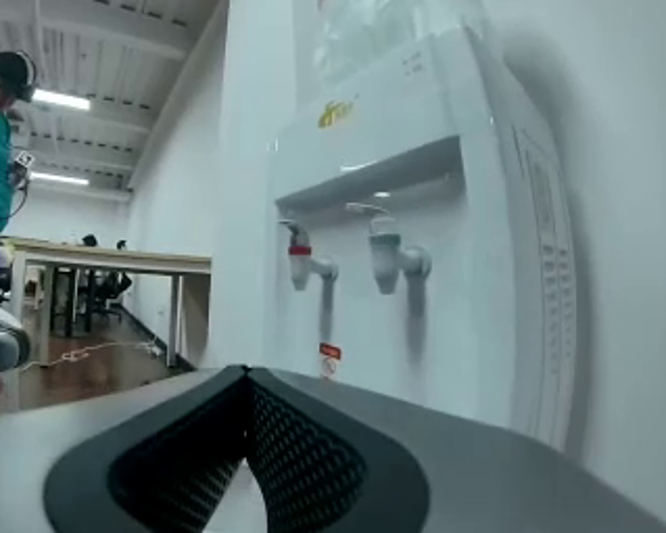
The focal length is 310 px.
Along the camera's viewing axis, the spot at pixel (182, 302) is 2.17 meters out.
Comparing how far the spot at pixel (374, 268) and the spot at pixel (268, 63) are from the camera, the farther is the spot at pixel (268, 63).
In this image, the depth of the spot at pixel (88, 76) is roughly 2.56 meters.
